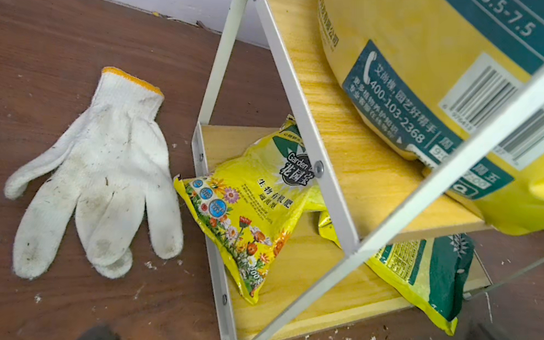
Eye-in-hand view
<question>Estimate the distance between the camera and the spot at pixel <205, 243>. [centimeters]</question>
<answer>35.1</answer>
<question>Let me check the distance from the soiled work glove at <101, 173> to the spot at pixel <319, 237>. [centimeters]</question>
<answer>20.3</answer>
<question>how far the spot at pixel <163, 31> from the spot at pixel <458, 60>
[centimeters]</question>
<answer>43.7</answer>
